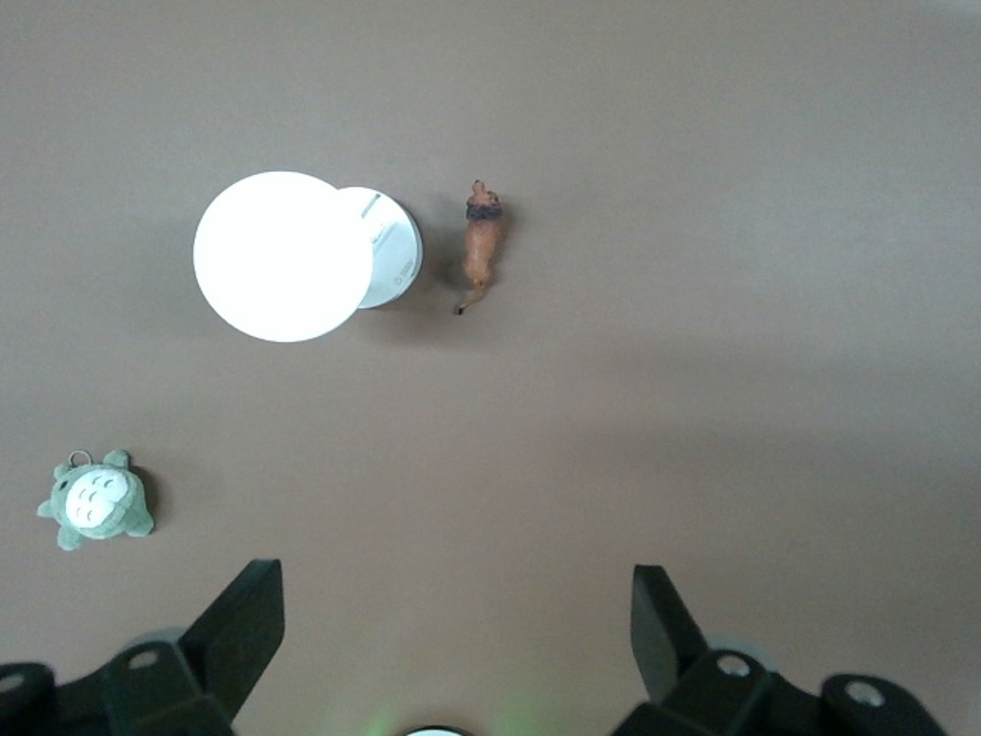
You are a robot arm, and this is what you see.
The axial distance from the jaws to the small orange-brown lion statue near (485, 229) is 40 centimetres.
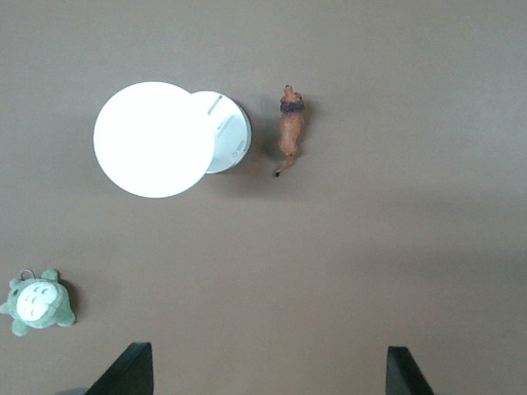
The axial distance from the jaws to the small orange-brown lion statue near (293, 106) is 38 centimetres.
